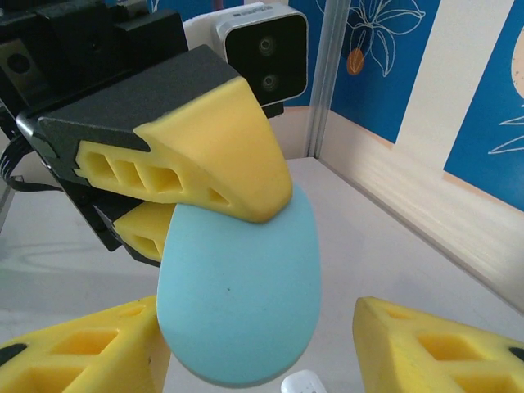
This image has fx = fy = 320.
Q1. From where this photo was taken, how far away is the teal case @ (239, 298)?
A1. 7.1 centimetres

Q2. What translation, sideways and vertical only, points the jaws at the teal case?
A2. 0.6 centimetres left, 2.0 centimetres up

